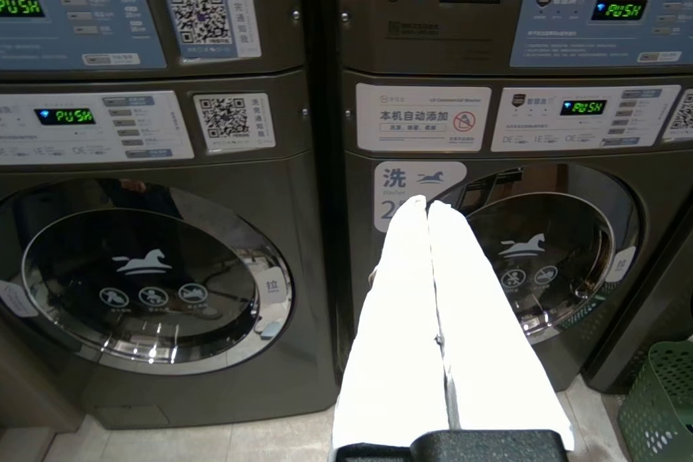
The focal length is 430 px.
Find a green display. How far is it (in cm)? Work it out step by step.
Position in the image: (52, 116)
Endpoints: (37, 117), (93, 117)
Size in the image = 93 - 37 = 56 px
Physical size ≈ 7.3 cm
Depth = focal length * physical size / size in the image = 430 * 7.3 / 56 = 56.1 cm
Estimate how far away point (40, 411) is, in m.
1.162
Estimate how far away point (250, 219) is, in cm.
76.8
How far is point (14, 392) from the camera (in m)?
1.089
